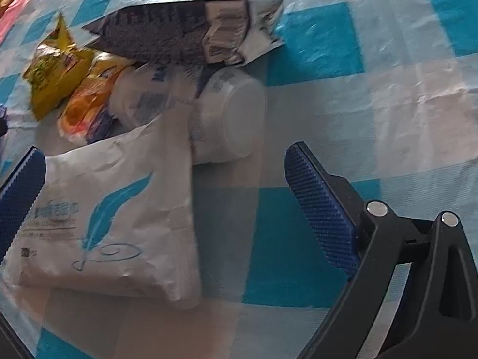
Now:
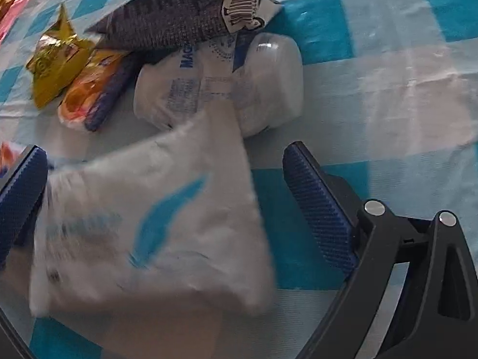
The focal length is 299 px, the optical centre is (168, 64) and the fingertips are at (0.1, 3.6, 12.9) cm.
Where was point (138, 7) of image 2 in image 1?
[130, 16]
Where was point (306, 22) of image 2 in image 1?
[315, 35]
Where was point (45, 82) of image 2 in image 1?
[43, 93]
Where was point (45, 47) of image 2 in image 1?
[44, 57]
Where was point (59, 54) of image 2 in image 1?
[58, 64]
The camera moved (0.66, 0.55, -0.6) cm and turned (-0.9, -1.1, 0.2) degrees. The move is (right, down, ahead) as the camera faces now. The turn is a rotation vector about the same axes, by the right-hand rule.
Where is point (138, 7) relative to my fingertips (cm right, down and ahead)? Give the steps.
Match in image 1: (130, 16)
Lens distortion: small
Corrected for the turn = (130, 16) rotated by (0.9, 1.1, -0.2) degrees = (136, 11)
Shift in y = 11 - 7 = 4 px, too small to triangulate
Depth ≈ 17.5 cm
Right of the camera = (x - centre x) * depth / focal length = (138 - 168) * 17.5 / 299 = -1.8 cm
Down from the camera = (y - centre y) * depth / focal length = (7 - 64) * 17.5 / 299 = -3.3 cm
From the fingertips = (right, down, depth) - fingertips = (-1.8, -3.3, 17.5) - (0.1, 3.6, 12.9) = (-1.9, -6.9, 4.6) cm
Is that point where the fingertips would close? no
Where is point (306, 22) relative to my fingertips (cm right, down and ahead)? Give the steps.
Match in image 1: (315, 35)
Lens distortion: too large to triangulate
Depth ≈ 16.6 cm
Right of the camera ≈ 8.4 cm
Down from the camera ≈ -2.6 cm
From the fingertips = (right, down, depth) - fingertips = (8.4, -2.6, 16.6) - (0.1, 3.6, 12.9) = (8.3, -6.2, 3.7) cm
Is that point where the fingertips would close? no
